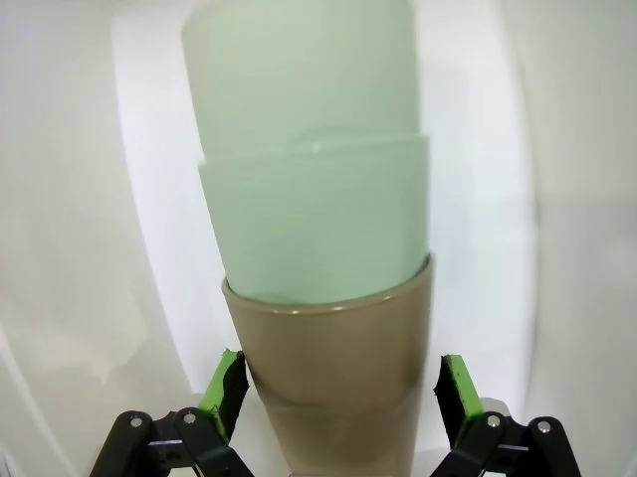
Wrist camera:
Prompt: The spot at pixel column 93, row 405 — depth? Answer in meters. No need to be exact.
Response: 0.22 meters

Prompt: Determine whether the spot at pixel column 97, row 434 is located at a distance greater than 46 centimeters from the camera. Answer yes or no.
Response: no

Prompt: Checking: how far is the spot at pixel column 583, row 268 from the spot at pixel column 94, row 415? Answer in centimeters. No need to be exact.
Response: 38 centimeters

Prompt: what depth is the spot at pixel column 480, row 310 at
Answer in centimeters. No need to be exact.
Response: 23 centimeters

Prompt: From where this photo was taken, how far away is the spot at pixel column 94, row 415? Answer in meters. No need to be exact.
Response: 0.22 meters

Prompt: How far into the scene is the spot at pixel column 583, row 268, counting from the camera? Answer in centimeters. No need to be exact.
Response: 20 centimeters

